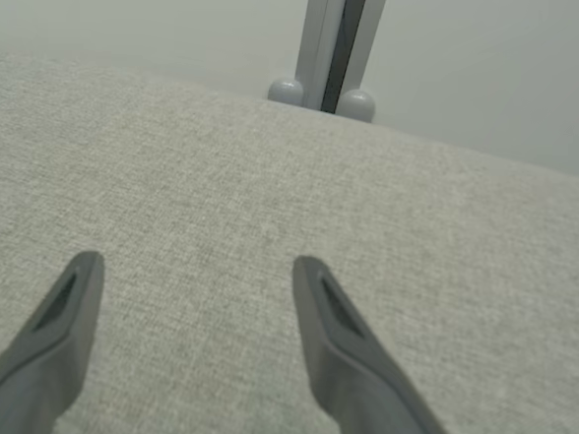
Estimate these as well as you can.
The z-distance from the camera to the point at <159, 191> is 0.17m.
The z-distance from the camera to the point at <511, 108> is 0.51m.
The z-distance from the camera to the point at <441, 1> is 0.47m.
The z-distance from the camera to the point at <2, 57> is 0.25m.
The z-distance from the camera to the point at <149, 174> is 0.18m.
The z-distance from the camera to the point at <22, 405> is 0.06m.
